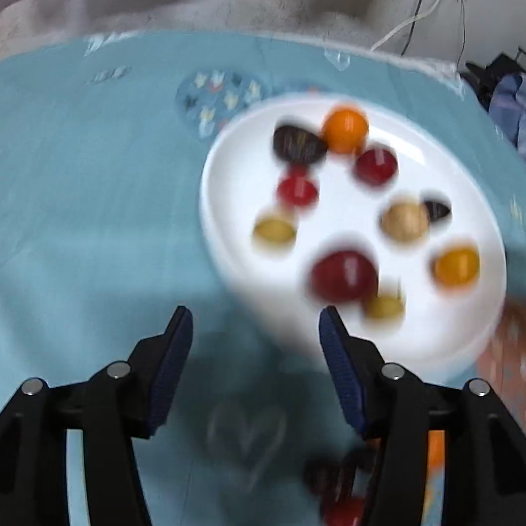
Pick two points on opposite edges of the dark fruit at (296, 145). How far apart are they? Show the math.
True span ≈ 4.5 cm
Edge pixels: (273, 136), (323, 157)
Span in the image = √((323 - 273)² + (157 - 136)²) = 54 px
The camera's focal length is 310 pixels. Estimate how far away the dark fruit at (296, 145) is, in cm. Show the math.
Depth = focal length · true span / span in the image = 310 · 4.5 / 54 = 25.8 cm
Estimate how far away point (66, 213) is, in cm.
19.8
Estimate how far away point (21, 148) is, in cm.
22.3
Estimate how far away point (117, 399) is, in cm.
6.1
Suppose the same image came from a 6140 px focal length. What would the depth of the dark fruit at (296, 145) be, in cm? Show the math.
Depth = focal length · true span / span in the image = 6140 · 4.5 / 54 = 511.7 cm
